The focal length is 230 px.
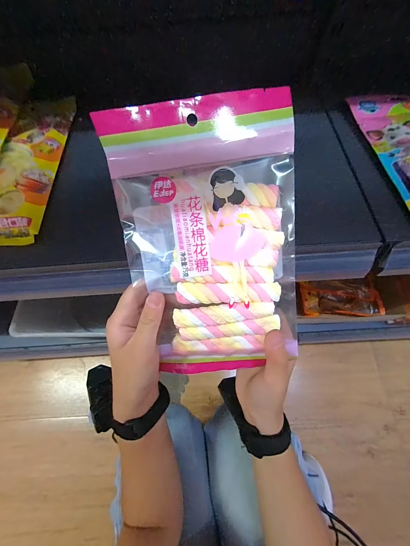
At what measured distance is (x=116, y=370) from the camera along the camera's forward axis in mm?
200

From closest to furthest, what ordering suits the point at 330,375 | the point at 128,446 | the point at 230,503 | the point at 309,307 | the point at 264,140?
the point at 264,140 < the point at 128,446 < the point at 230,503 < the point at 309,307 < the point at 330,375

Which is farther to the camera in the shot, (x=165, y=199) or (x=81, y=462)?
(x=81, y=462)

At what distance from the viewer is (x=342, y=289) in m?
0.593

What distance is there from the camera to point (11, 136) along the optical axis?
0.354 m

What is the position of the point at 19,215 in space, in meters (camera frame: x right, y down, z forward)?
(-0.233, -0.072, 0.285)

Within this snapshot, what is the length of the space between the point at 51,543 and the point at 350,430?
0.824 m

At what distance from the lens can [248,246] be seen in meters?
0.181

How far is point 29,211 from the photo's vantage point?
289 millimetres

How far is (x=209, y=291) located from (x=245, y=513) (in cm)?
34.9

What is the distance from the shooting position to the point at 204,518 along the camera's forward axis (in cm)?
34.0

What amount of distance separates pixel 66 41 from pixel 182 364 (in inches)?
26.60

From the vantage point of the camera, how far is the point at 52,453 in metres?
0.649

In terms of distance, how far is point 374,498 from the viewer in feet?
1.888

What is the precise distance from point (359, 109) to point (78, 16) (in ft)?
1.881

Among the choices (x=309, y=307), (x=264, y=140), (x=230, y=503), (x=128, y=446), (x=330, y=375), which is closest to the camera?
(x=264, y=140)

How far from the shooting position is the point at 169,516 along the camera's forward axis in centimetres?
26.1

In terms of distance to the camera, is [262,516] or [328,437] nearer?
[262,516]

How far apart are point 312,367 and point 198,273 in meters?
0.674

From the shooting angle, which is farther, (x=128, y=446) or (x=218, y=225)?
(x=128, y=446)

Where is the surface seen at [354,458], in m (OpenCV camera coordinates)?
(0.403, 0.500, 0.609)

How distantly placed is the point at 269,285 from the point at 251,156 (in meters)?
0.104

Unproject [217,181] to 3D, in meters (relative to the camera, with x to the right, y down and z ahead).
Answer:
(0.010, -0.069, 0.170)
